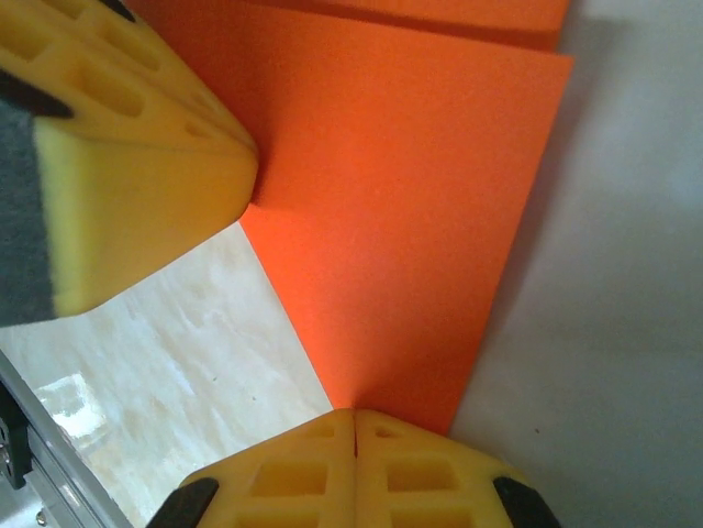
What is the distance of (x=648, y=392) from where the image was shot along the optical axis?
59mm

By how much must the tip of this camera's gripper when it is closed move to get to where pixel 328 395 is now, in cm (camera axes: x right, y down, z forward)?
(-0.6, -0.7, 0.2)

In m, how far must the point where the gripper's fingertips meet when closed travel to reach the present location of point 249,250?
0.05

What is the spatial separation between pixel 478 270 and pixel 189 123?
53 millimetres

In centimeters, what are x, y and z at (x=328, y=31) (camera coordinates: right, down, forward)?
(-0.4, -3.9, 7.1)

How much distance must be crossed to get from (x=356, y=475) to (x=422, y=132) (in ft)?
0.17

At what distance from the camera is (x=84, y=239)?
0.199ft

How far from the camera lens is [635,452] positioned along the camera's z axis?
62 mm

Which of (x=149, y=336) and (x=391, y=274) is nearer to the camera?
(x=391, y=274)

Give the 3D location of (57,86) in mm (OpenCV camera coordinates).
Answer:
(-37, -23, 54)

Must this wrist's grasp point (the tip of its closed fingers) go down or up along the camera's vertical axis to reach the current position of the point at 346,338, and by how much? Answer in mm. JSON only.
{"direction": "up", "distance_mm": 21}

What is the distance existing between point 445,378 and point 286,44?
0.216 feet

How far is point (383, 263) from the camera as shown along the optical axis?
0.252ft

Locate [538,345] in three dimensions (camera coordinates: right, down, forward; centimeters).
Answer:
(2.9, 1.2, 6.7)

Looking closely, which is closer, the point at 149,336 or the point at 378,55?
the point at 378,55

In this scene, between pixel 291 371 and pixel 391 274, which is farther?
pixel 291 371

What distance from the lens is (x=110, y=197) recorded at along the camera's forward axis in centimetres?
5.9

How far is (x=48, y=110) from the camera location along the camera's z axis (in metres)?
0.05

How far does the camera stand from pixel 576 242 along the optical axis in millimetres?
60

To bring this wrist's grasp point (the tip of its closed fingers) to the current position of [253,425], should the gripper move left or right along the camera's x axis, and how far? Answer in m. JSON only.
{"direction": "left", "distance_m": 0.028}

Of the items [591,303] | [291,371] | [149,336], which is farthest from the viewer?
[149,336]

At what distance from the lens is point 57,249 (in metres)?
0.06

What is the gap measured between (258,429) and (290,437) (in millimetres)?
45

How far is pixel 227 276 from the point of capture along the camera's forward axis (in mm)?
109

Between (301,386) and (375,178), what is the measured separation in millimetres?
55

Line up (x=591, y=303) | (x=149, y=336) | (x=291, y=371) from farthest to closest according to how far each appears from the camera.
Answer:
(x=149, y=336) → (x=291, y=371) → (x=591, y=303)
